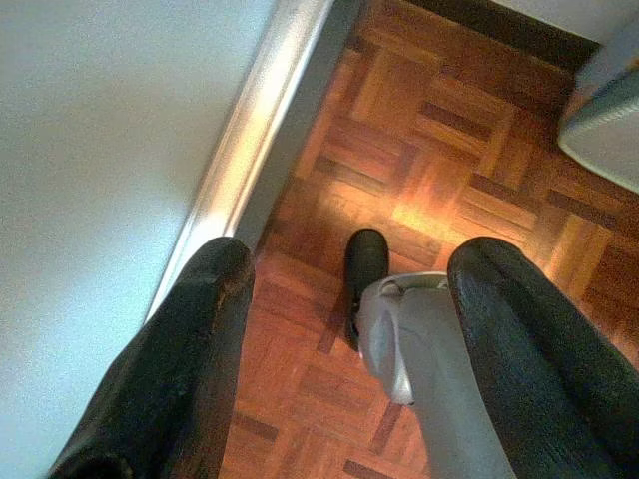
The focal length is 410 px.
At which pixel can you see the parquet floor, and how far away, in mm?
(439, 129), 671 mm

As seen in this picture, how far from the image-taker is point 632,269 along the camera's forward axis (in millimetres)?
681

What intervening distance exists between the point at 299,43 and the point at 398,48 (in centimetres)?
19.7

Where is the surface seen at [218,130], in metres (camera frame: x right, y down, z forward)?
(-0.131, -0.141, 0.514)

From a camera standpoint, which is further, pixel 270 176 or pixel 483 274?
pixel 270 176

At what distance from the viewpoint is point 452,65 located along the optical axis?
66.8 cm

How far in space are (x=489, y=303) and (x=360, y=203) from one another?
599 millimetres

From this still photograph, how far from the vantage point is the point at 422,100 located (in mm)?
669

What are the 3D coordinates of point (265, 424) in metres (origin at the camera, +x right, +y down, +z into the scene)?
(-0.094, 0.314, 0.682)

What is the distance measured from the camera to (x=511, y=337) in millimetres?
74

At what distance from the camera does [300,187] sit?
0.673 m

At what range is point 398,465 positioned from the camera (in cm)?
68.6

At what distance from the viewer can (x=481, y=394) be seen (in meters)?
0.086

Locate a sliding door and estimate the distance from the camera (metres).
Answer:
(250, 150), 0.554 metres

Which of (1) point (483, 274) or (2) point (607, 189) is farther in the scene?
(2) point (607, 189)

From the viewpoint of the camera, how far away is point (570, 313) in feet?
0.228

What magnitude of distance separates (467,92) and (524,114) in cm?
10.2

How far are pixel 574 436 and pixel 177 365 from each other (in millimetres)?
61
